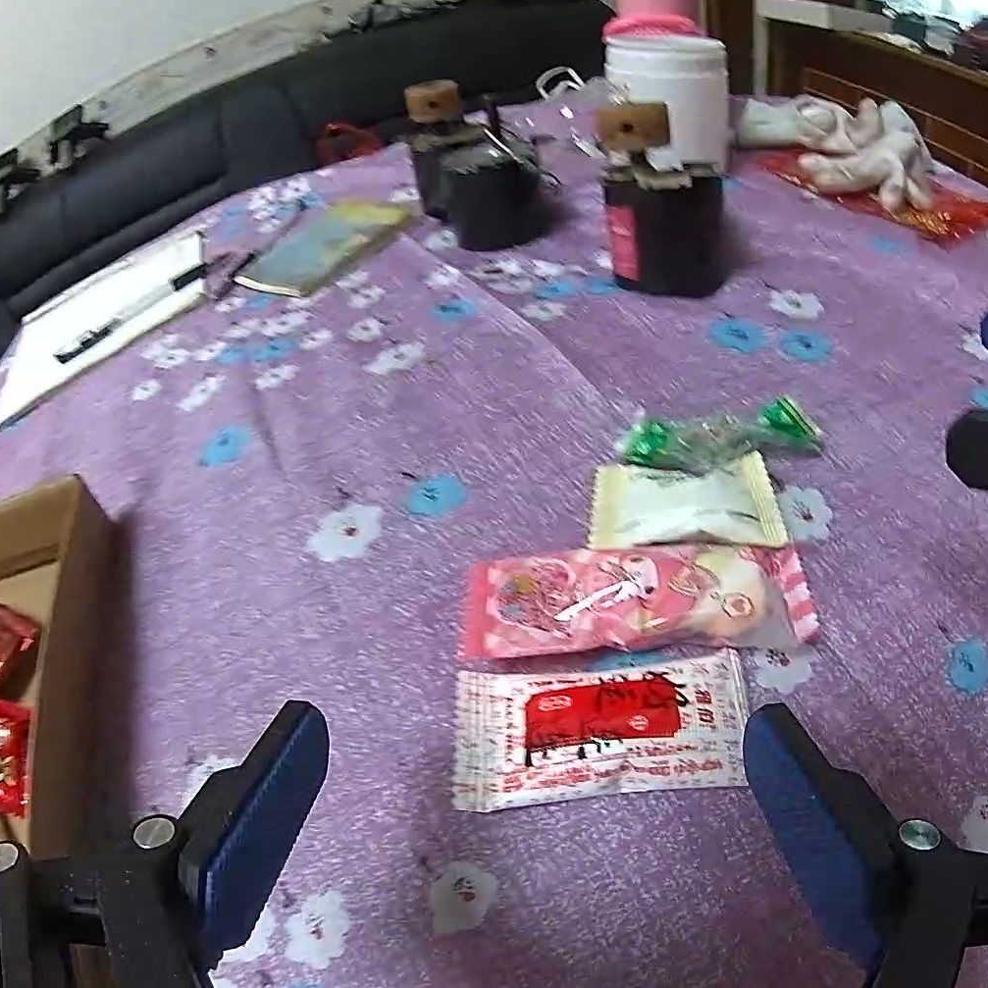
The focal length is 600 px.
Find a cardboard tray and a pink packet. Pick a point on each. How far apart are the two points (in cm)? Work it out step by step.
Cardboard tray: pixel (40, 549), depth ≈ 19.6 cm
Pink packet: pixel (629, 598), depth ≈ 15.5 cm
Offset in the image plane ≈ 23.9 cm
Depth offset = 19.6 - 15.5 = 4.1 cm
Total distance = √(offset in the image plane² + depth offset²) = √(23.9² + 4.1²) = 24.2 cm
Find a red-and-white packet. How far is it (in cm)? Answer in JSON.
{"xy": [536, 740], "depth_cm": 14.1}
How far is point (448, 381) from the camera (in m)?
0.238
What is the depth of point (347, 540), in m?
0.196
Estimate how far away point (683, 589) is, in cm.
15.3
